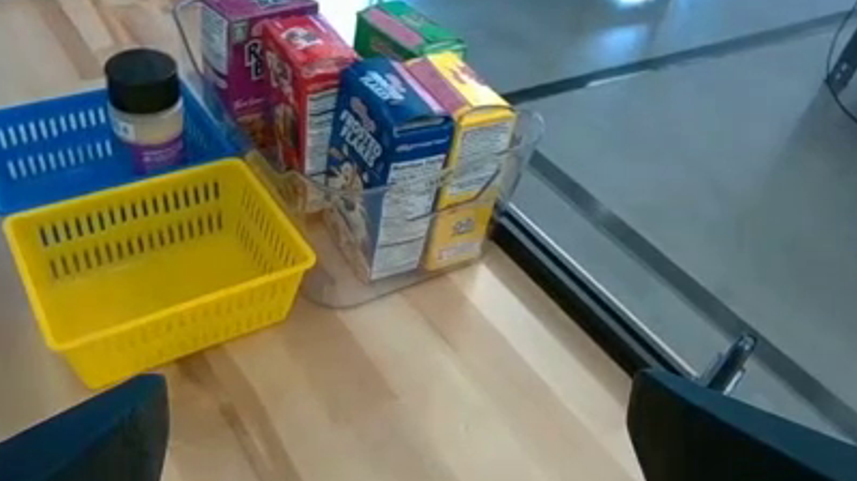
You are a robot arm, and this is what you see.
<question>Drag the jar horizontally toward the nearest side edge of the frame. Which of its sides is at the back, right or left?</question>
<answer>Right</answer>
<question>Pushing the jar from its left side in the image, would it travel toward the edge or the middle of the photo?</question>
<answer>The middle</answer>
<question>Would the yellow tray @ (166, 260) mostly fit inside a crop of the image's right half?</question>
<answer>No</answer>
